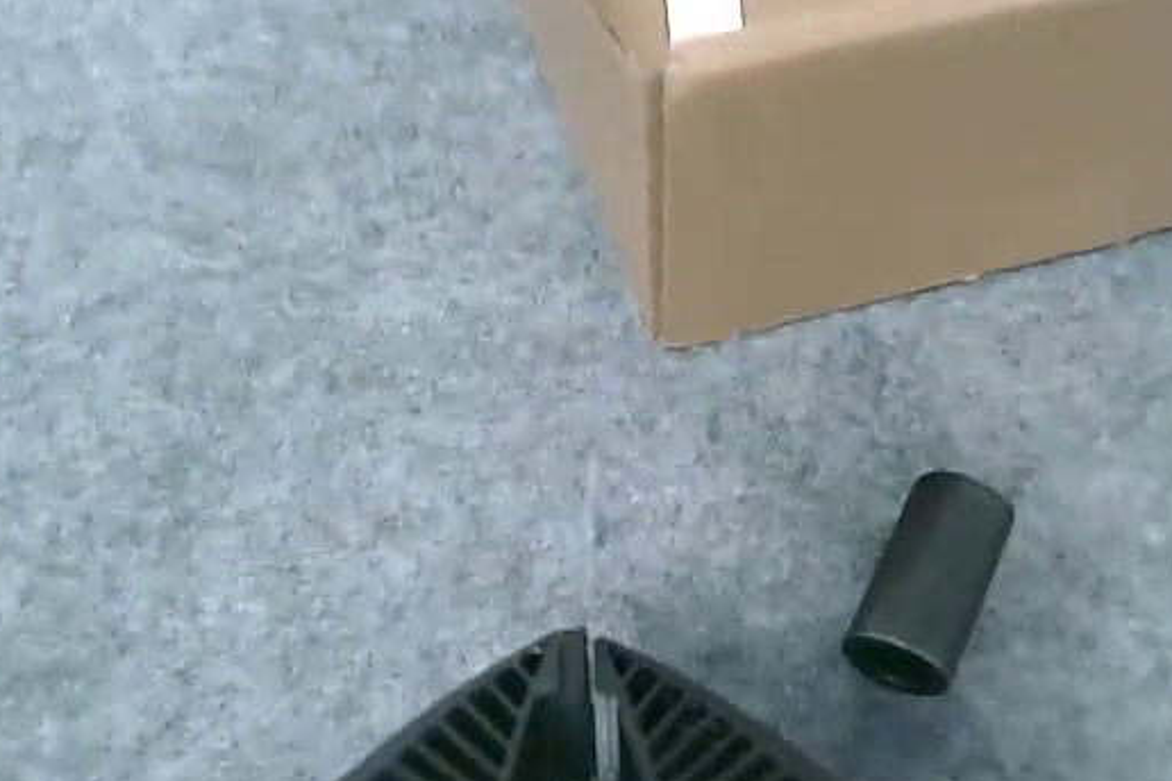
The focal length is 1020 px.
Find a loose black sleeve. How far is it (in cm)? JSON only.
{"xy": [930, 582], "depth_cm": 16.4}
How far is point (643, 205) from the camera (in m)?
0.17
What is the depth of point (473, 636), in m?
0.17
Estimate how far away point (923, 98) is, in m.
0.16
